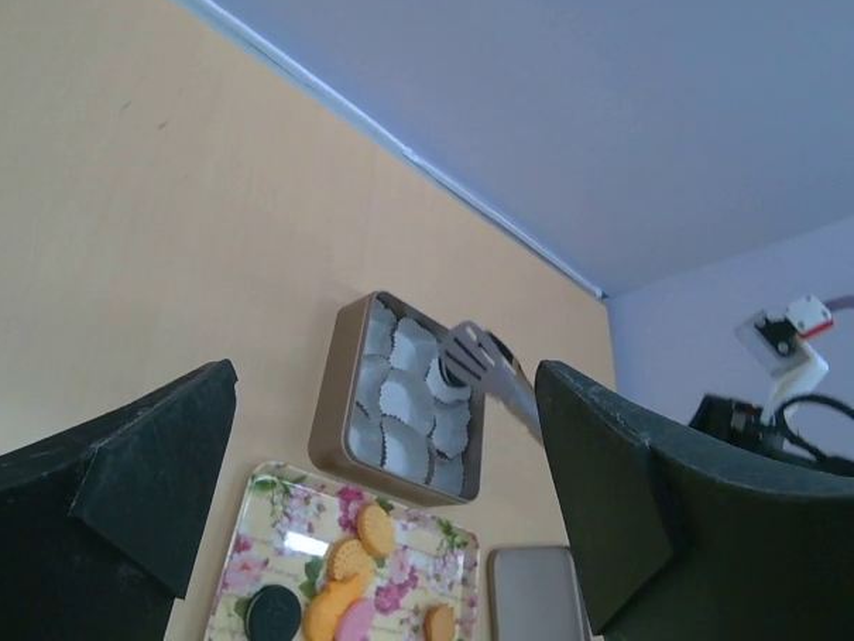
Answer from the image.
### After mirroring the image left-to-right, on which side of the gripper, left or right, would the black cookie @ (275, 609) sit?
Right

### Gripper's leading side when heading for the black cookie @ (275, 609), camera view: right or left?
Left

